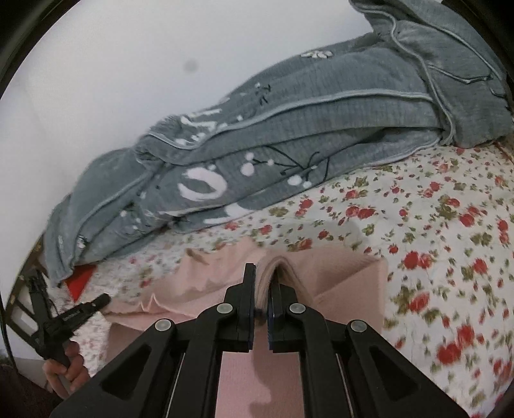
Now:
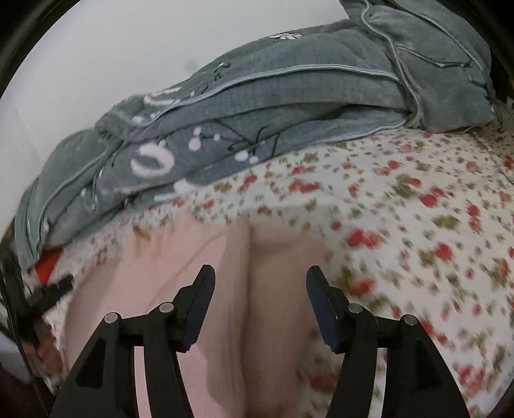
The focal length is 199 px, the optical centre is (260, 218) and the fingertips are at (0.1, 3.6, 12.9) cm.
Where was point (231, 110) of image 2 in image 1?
[283, 135]
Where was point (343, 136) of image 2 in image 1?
[387, 159]
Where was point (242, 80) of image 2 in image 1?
[293, 106]
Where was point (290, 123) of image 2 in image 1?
[339, 147]
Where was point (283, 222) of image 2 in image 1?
[345, 246]
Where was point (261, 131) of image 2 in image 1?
[313, 156]
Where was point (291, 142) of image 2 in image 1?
[341, 166]
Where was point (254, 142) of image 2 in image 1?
[306, 167]
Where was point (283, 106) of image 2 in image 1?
[334, 131]
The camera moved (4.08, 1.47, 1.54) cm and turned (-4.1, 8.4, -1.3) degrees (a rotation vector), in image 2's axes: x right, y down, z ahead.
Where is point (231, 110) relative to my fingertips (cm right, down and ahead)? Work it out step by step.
In image 1: (283, 135)
Lens distortion: too large to triangulate
Estimated depth ≈ 25.9 cm
Right of the camera ≈ -4.4 cm
Down from the camera ≈ -16.0 cm
Offset = (right, down, depth) - fingertips = (-4.4, -16.0, 25.9) - (0.1, 3.6, 12.9) = (-4.5, -19.6, 13.0) cm
If I closed now, would that point be between the fingertips? no
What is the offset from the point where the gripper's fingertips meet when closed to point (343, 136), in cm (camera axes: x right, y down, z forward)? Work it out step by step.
In image 1: (387, 159)
Lens distortion: large, but it has little effect on this depth
With the camera's turn undone = (387, 159) rotated by (4.1, -8.4, 1.3) degrees = (353, 151)
Shift in y = 151 - 136 = 15 px
Pixels from centre = 151 - 218 = -67 px
Depth = (focal length * move down - pixels from centre * move ahead) / shift = (199 * 1.47 - (-67) * 1.54) / 15 = (292.53 - (-103.18)) / 15 = 395.71 / 15 = 26.4 cm
Right of the camera ≈ 12.5 cm
Down from the camera ≈ -12.5 cm
Offset = (right, down, depth) - fingertips = (12.5, -12.5, 26.4) - (0.1, 3.6, 12.9) = (12.4, -16.1, 13.5) cm
If I closed now, would that point be between the fingertips? no
